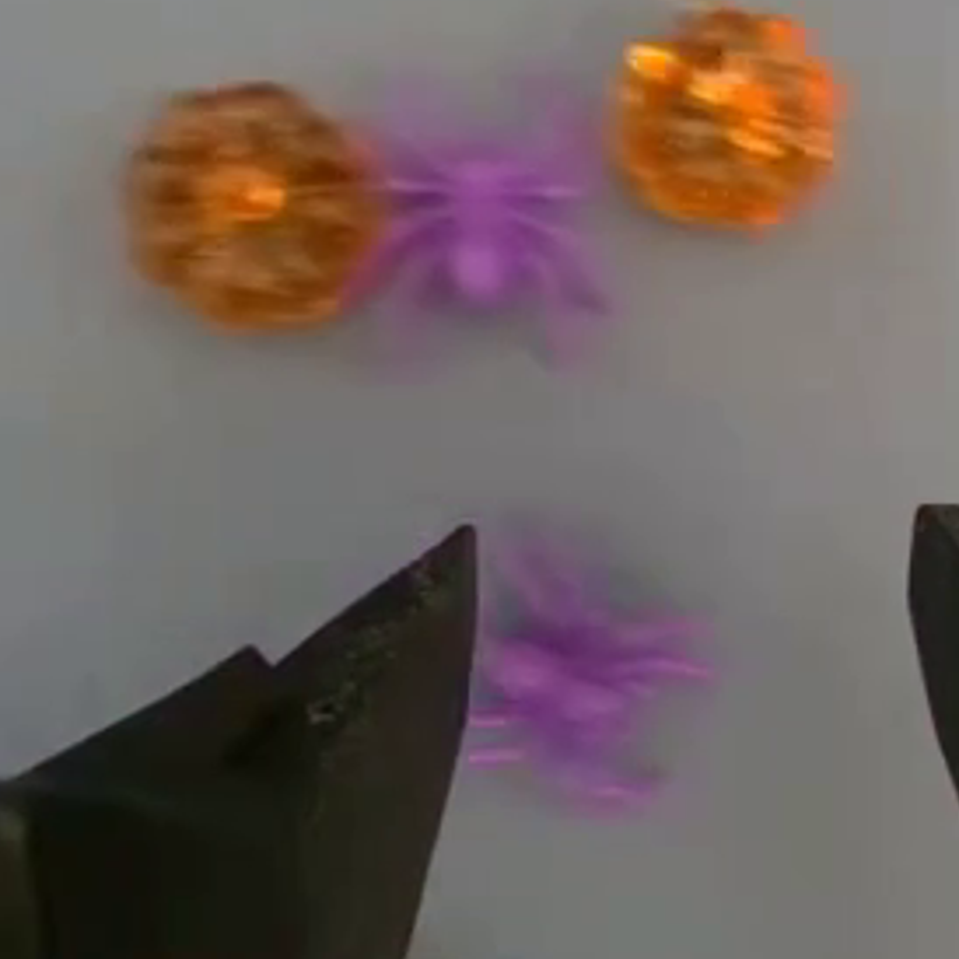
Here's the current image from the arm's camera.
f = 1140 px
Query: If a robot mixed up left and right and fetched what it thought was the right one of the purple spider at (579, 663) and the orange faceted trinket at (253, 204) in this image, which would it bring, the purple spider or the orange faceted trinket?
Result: the orange faceted trinket
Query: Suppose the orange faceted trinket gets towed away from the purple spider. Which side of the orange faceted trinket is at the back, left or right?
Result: right
